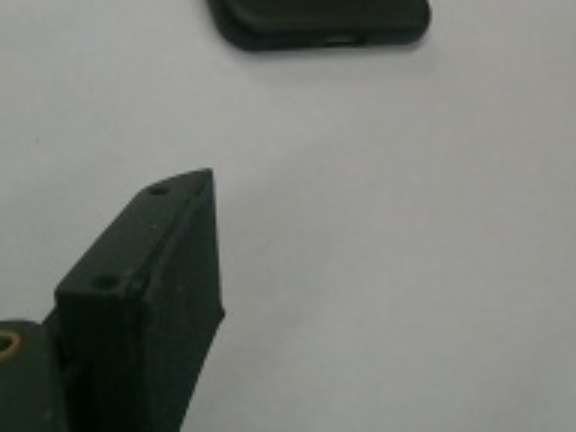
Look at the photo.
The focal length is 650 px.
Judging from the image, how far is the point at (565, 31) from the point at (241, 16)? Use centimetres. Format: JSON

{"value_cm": 14.5}

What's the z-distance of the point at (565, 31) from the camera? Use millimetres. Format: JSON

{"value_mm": 260}

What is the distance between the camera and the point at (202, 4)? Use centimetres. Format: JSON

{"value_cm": 20.5}

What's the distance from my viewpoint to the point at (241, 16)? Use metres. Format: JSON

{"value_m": 0.195}

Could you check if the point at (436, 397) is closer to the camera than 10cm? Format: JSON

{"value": false}

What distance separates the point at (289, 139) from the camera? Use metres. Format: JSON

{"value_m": 0.191}

